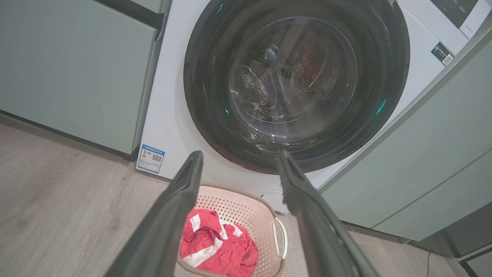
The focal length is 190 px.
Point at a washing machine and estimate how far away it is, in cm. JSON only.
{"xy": [293, 75], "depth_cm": 46.3}
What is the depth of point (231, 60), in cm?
42.2
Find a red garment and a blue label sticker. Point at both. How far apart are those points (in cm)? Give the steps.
Red garment: pixel (219, 249), depth ~ 48.2 cm
Blue label sticker: pixel (151, 155), depth ~ 59.1 cm
Difference across the image ~ 32.4 cm
Depth difference = 59.1 - 48.2 = 10.9 cm
Total distance = sqrt(difference across the image**2 + depth difference**2) = sqrt(32.4**2 + 10.9**2) = 34.2 cm
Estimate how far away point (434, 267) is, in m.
0.99
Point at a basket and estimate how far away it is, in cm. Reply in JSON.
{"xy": [243, 209], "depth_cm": 62.5}
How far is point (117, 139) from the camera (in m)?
0.55
